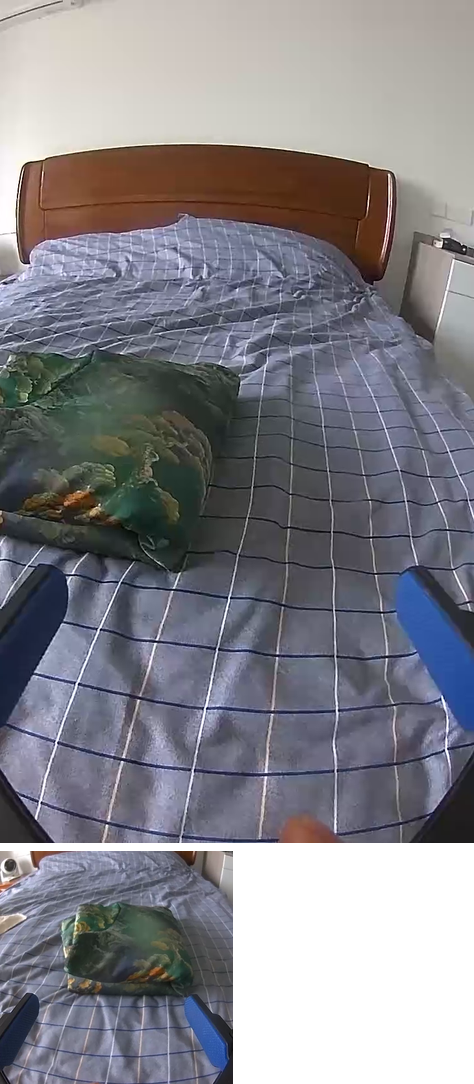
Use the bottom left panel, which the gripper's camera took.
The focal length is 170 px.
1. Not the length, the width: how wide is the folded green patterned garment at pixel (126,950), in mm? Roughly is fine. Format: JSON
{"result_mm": 270}
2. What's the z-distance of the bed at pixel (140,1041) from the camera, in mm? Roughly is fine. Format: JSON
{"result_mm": 267}
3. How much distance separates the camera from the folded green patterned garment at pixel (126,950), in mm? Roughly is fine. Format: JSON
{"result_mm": 306}
